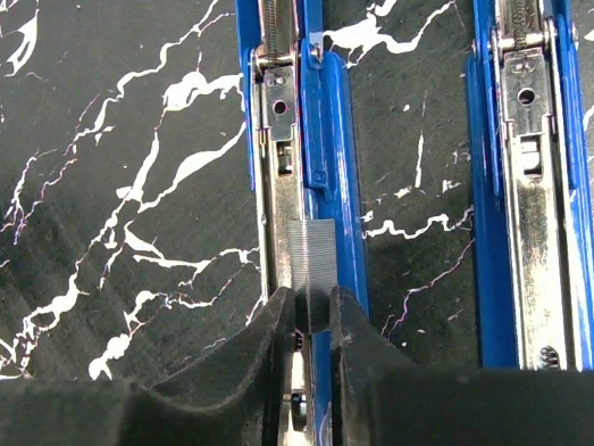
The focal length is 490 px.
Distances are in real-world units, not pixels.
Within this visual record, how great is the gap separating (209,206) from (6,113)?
4.58 inches

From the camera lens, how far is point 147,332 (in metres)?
0.211

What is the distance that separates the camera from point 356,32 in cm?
17.1

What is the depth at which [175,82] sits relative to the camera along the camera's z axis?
0.201 m

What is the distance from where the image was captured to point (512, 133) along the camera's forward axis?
0.128 m

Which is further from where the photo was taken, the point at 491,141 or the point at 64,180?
the point at 64,180

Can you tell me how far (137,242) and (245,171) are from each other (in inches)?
2.30

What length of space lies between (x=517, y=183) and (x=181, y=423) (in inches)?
4.35

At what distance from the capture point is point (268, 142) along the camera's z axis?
0.515 feet

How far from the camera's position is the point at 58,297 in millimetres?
229

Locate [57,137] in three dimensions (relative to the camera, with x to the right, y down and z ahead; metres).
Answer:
(-0.105, -0.037, 0.226)

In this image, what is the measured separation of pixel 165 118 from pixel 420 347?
13.2 centimetres

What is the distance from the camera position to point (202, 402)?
6.6cm

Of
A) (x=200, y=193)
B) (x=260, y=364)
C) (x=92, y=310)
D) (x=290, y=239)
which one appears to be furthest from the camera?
(x=92, y=310)

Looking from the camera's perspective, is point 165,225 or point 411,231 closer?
point 411,231

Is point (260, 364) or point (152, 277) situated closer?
point (260, 364)

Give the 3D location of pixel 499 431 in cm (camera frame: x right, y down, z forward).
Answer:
(1.3, 1.3, 3.0)

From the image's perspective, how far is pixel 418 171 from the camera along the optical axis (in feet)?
0.536

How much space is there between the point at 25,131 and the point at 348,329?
197 millimetres

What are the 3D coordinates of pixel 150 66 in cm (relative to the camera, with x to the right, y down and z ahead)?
(-5.8, -6.3, 20.5)

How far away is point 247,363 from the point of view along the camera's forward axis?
8.7 centimetres

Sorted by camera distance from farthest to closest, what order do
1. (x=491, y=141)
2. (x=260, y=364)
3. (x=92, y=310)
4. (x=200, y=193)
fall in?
(x=92, y=310)
(x=200, y=193)
(x=491, y=141)
(x=260, y=364)

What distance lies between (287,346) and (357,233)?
0.058 metres
